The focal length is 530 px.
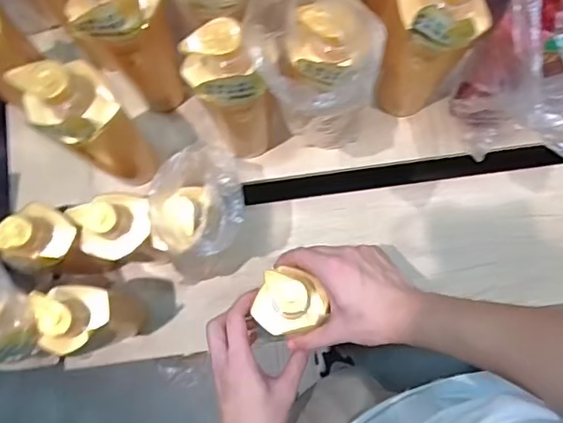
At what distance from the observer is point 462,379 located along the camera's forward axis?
20.02 inches

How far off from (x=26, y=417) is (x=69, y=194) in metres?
1.06

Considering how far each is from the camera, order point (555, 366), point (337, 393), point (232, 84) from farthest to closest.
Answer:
point (337, 393)
point (232, 84)
point (555, 366)

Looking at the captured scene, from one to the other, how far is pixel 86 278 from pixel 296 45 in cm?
48.3

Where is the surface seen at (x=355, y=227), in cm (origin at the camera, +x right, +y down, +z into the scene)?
(10.7, 2.3, 77.0)

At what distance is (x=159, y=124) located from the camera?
677mm

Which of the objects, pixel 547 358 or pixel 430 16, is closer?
pixel 547 358

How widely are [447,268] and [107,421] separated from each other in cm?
103.2

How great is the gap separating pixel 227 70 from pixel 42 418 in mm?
1305

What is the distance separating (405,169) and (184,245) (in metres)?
0.30

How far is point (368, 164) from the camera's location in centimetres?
65.7

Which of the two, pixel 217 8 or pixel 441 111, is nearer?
pixel 217 8

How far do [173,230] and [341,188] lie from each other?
0.24 meters

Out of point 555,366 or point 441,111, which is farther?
point 441,111

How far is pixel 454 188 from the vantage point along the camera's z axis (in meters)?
0.77

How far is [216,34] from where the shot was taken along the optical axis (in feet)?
1.43

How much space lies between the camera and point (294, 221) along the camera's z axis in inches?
30.89

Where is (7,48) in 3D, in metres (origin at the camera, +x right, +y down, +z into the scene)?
(-0.279, -0.166, 0.542)

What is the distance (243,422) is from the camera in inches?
20.13

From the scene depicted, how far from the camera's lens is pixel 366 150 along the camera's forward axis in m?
0.66

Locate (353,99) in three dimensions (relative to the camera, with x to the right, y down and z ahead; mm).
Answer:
(56, -87, 412)

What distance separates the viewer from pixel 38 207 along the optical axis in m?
0.59

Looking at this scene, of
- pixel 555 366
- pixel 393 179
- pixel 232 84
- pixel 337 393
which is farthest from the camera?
pixel 393 179
